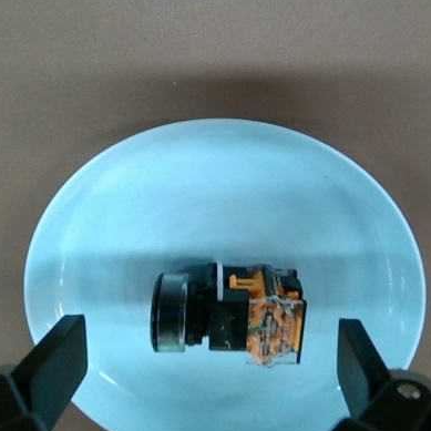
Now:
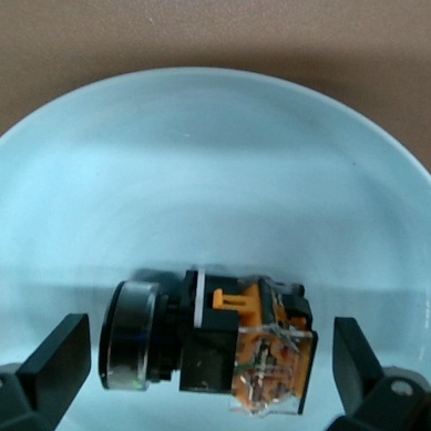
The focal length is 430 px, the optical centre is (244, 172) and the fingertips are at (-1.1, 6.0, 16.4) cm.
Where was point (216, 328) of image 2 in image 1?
[233, 301]
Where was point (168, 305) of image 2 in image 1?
[197, 288]
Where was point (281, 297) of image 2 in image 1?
[280, 278]
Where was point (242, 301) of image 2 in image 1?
[250, 283]
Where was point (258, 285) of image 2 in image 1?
[262, 271]
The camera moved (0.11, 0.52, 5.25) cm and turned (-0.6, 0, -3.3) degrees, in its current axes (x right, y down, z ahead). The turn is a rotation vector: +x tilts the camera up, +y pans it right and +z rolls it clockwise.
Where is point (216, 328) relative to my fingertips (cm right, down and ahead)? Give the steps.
Match in image 1: (233, 301)
Lens distortion: small
Without the rotation = (233, 301) rotated by (0.6, 0, 3.3) degrees = (226, 295)
Disparity in y = 295 - 328 = -33 px
Pixels from centre = 295 - 172 = 123 px
Depth = (focal length * move down - pixels from centre * move ahead) / disparity = (430 * 0.52 - 123 * 5.25) / (-33) = (223.6 - 645.75) / (-33) = -422.15 / (-33) = 12.8 cm
Right of the camera = (x - centre x) * depth / focal length = (216 - 244) * 12.8 / 430 = -0.8 cm
Down from the camera = (y - centre y) * depth / focal length = (328 - 172) * 12.8 / 430 = 4.6 cm
Offset = (right, down, depth) - fingertips = (-0.8, 4.6, 12.8) - (-1.1, 6.0, 16.4) = (0.3, -1.4, -3.6) cm
Between the fingers? maybe
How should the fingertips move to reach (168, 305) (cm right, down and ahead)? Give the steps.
Match in image 1: (197, 288)
Lens distortion: small
Without the rotation = (197, 288) rotated by (0.6, 0, 3.3) degrees = (191, 280)
Disparity in y = 280 - 305 = -25 px
Pixels from centre = 280 - 172 = 108 px
Depth = (focal length * move down - pixels from centre * move ahead) / disparity = (430 * 0.52 - 108 * 5.25) / (-25) = (223.6 - 567) / (-25) = -343.4 / (-25) = 13.7 cm
Right of the camera = (x - centre x) * depth / focal length = (168 - 244) * 13.7 / 430 = -2.4 cm
Down from the camera = (y - centre y) * depth / focal length = (305 - 172) * 13.7 / 430 = 4.2 cm
Offset = (right, down, depth) - fingertips = (-2.4, 4.2, 13.7) - (-1.1, 6.0, 16.4) = (-1.3, -1.8, -2.7) cm
Between the fingers? no
